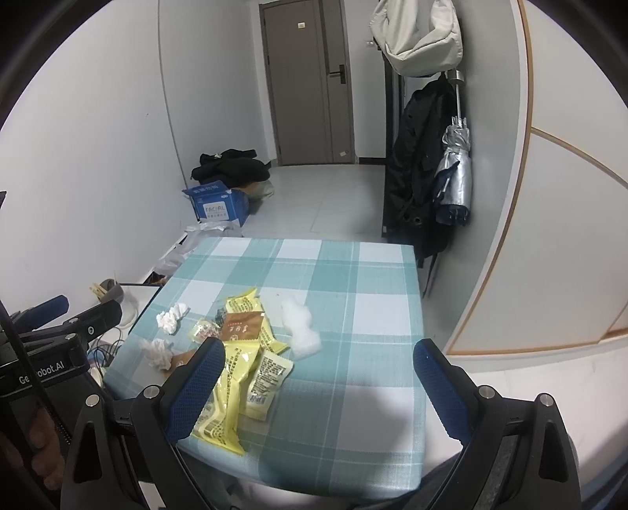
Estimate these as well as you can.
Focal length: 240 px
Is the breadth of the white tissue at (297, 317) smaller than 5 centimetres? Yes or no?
Yes.

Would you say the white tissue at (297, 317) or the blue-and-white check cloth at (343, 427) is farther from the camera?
The white tissue.

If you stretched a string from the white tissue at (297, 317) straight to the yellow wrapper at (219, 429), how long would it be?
16.3 centimetres.

